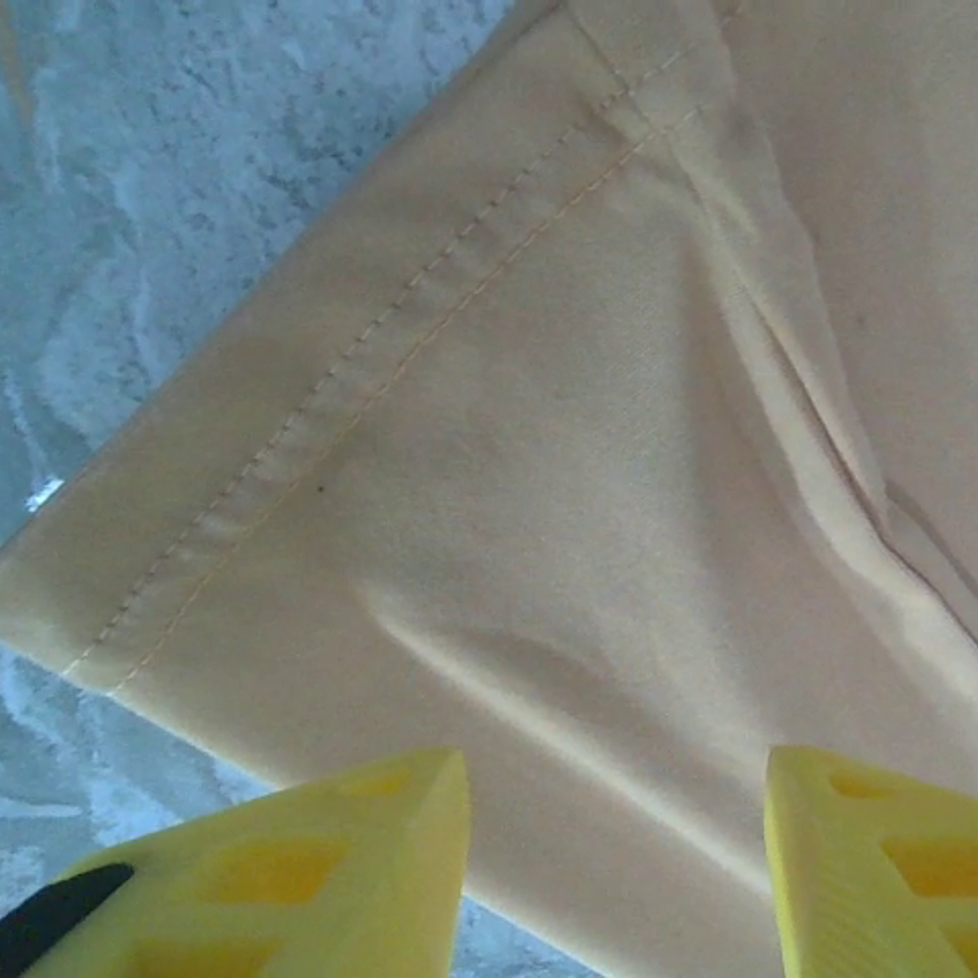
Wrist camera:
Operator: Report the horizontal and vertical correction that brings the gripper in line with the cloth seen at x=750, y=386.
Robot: 0.020 metres right; 0.035 metres up
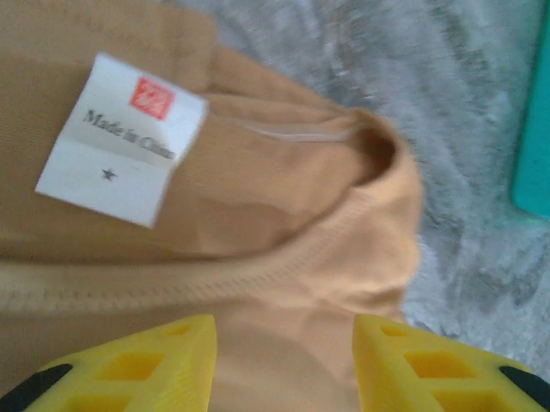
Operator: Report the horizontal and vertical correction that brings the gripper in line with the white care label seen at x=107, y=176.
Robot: 0.051 metres left; 0.038 metres up
